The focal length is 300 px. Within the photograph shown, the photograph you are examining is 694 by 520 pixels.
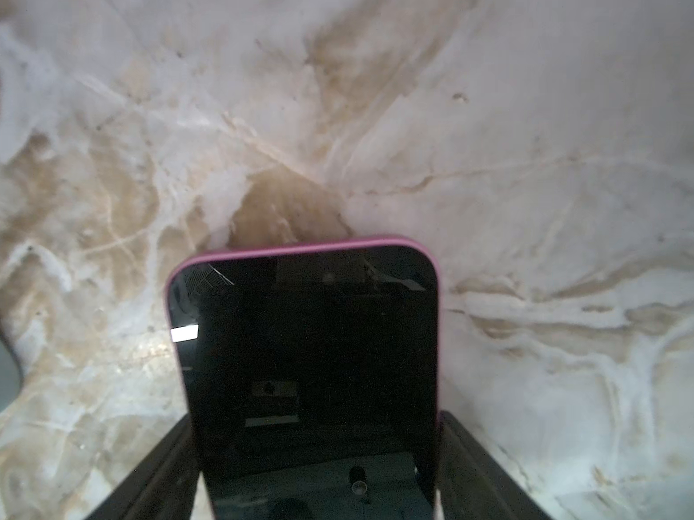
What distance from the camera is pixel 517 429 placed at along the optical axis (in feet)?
0.342

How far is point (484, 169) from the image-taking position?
0.083 metres

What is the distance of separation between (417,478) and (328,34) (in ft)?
0.380

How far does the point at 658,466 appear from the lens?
0.113 m

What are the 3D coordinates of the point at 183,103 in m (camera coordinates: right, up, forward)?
(-0.041, 0.037, 0.071)

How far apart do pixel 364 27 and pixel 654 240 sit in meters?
0.097

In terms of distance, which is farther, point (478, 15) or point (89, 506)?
point (89, 506)

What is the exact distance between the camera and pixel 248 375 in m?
0.080

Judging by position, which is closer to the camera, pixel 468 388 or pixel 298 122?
pixel 298 122

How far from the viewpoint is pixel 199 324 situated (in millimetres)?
77

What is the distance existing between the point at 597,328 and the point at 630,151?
1.88 inches

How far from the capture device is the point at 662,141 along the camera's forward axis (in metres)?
0.087

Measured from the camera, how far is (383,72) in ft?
0.246

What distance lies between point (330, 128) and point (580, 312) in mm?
89

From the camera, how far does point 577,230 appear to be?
0.090 meters

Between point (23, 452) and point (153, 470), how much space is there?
2.65 inches

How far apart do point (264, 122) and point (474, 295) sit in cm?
7.4

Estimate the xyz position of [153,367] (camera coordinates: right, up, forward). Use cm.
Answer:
(-6.0, -3.1, 8.7)

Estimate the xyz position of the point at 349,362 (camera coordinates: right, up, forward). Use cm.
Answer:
(0.0, -2.6, 8.3)

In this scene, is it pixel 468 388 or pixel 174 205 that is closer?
pixel 174 205

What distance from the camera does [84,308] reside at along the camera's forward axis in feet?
0.264
